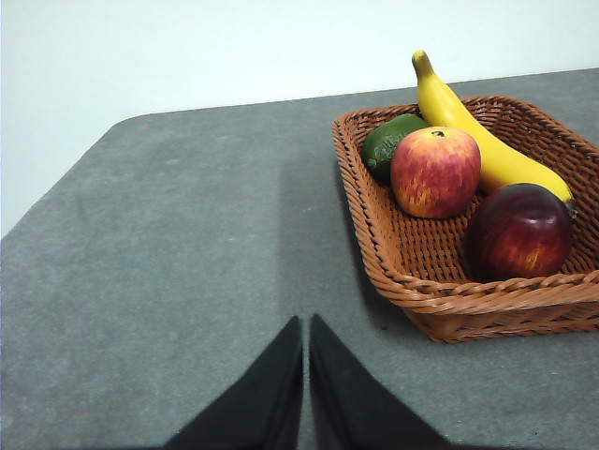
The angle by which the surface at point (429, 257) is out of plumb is 89 deg.
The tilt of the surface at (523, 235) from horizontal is 61 deg.
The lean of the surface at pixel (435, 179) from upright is 8 deg.
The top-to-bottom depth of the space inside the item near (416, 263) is 5 cm.
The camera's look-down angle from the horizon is 33 deg.
